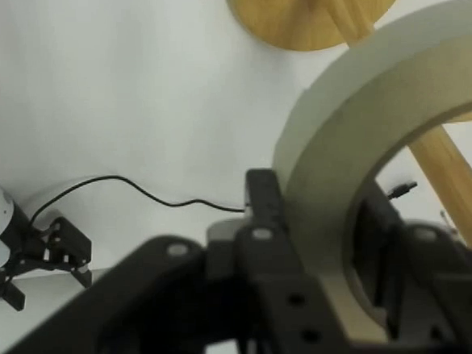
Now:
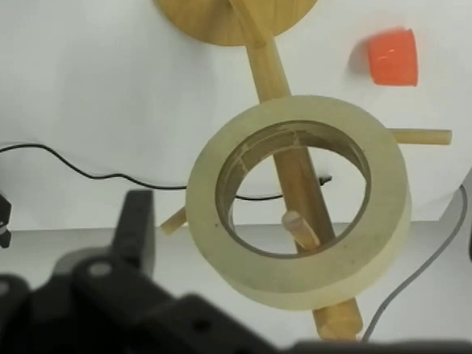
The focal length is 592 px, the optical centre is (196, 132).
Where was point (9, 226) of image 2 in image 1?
[90, 265]
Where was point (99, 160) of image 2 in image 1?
[177, 187]
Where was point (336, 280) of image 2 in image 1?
out of view
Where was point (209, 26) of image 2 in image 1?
[290, 32]
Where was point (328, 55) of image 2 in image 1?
hidden
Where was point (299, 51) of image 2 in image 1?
hidden
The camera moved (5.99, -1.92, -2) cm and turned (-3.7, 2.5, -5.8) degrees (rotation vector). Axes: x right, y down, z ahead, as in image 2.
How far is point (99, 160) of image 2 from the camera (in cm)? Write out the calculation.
Match in image 1: (177, 187)
Lens distortion: small
With the camera's turn undone = (177, 187) rotated by (3.7, -2.5, 5.8) degrees = (148, 145)
Shift in x = 148 − 99 = 49 px
Pixels from centre = 148 − 196 = -48 px
Depth = (focal length × move right − pixels from centre × move ahead) / shift = (592 × 5.99 − (-48) × (-2)) / 49 = (3546.08 − 96) / 49 = 3450.08 / 49 = 70.4 cm
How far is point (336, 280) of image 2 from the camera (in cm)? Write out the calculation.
Match in image 1: out of view, so can't triangulate
Depth ≈ 26.4 cm
